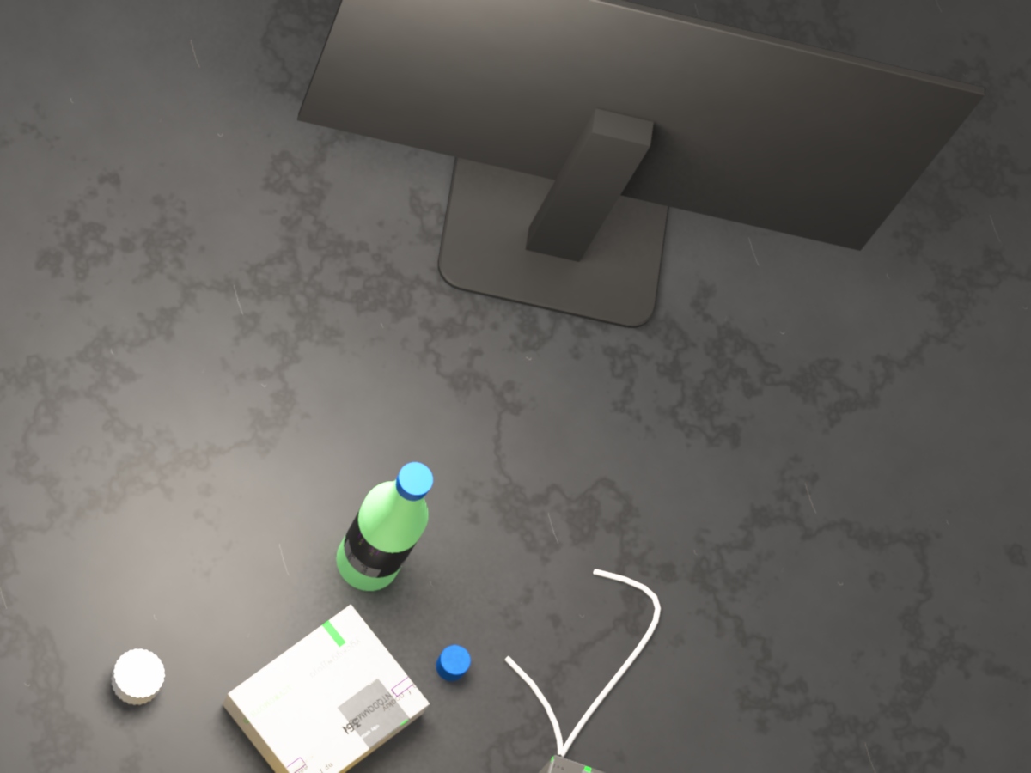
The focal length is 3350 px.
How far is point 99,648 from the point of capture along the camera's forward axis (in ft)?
10.02

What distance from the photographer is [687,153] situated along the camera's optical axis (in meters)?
3.11

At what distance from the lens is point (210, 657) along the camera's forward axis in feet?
10.09

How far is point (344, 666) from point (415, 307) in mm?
386

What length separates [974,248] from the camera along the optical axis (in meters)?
3.41

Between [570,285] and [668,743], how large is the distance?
18.29 inches

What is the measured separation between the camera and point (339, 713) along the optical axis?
119.88 inches

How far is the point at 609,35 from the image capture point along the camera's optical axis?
115.27 inches

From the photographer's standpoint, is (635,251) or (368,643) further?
(635,251)

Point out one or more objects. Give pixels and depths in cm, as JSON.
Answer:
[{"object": "monitor", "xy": [625, 128], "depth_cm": 305.0}]

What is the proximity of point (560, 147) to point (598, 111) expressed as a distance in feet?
0.31

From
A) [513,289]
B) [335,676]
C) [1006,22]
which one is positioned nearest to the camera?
[335,676]

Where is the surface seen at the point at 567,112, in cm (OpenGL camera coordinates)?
(4.8, 25.1, -307.0)

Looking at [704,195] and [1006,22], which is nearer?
[704,195]

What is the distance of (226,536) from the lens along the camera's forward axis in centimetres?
312.1

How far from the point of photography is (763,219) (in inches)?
126.45

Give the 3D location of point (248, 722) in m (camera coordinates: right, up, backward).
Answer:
(-0.241, -0.304, -3.028)

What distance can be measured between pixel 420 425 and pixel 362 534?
0.21 metres
